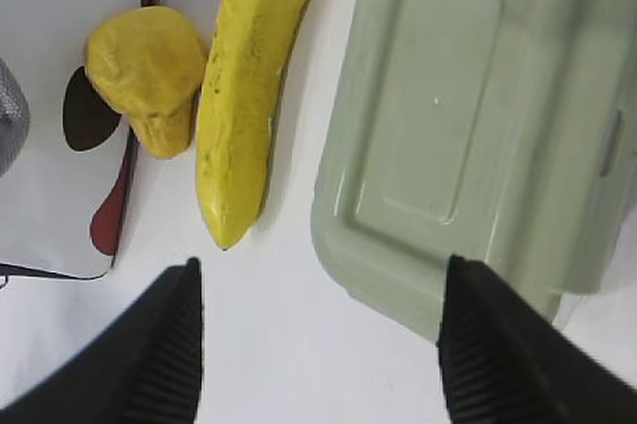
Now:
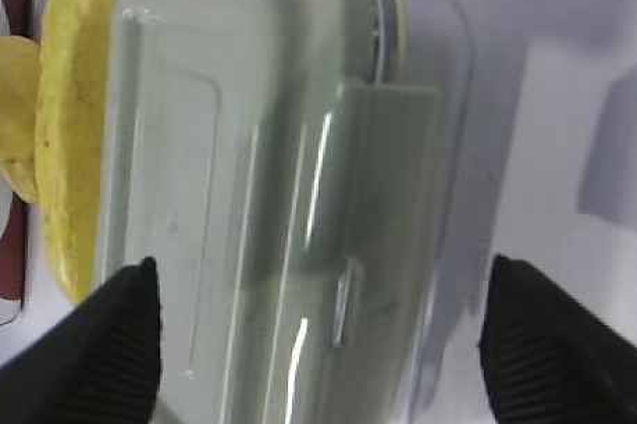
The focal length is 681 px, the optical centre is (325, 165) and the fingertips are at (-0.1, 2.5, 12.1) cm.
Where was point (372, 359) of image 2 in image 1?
[615, 193]
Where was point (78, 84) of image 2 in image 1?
[253, 41]
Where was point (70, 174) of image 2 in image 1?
[235, 118]
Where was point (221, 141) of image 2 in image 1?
[504, 37]
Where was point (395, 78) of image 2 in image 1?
out of view
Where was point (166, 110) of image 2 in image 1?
[432, 25]
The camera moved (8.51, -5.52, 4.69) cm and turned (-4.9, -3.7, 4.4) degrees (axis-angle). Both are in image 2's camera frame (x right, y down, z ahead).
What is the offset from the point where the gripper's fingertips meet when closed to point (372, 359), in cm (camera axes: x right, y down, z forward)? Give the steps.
In image 1: (615, 193)
Lens distortion: small
Corrected for the turn = (615, 193) rotated by (4.9, 3.7, -4.4) degrees = (668, 110)
Disparity in x = 668 − 372 = 296 px
Pixels from centre = 668 − 325 = 343 px
Depth = (focal length × move right − pixels from centre × move ahead) / disparity = (681 × 8.51 − 343 × 4.69) / 296 = (5795.31 − 1608.67) / 296 = 4186.64 / 296 = 14.1 cm
Right of the camera = (x − centre x) × depth / focal length = (372 − 325) × 14.1 / 681 = 1.0 cm
Down from the camera = (y − centre y) × depth / focal length = (359 − 165) × 14.1 / 681 = 4.0 cm
From the fingertips = (right, down, depth) − fingertips = (1.0, 4.0, 14.1) − (-0.1, 2.5, 12.1) = (1.1, 1.5, 2.0) cm
If I closed now, would that point be between the fingertips? no
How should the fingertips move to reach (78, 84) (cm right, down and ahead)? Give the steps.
In image 1: (253, 41)
Lens distortion: small
Corrected for the turn = (253, 41) rotated by (4.9, 3.7, -4.4) degrees = (285, -15)
Disparity in x = 285 − 78 = 207 px
Pixels from centre = 285 − 325 = -40 px
Depth = (focal length × move right − pixels from centre × move ahead) / disparity = (681 × 8.51 − (-40) × 4.69) / 207 = (5795.31 − (-187.6)) / 207 = 5982.91 / 207 = 28.9 cm
Right of the camera = (x − centre x) × depth / focal length = (78 − 325) × 28.9 / 681 = -10.5 cm
Down from the camera = (y − centre y) × depth / focal length = (84 − 165) × 28.9 / 681 = -3.4 cm
From the fingertips = (right, down, depth) − fingertips = (-10.5, -3.4, 28.9) − (-0.1, 2.5, 12.1) = (-10.4, -5.9, 16.8) cm
If I closed now, would that point be between the fingertips? no
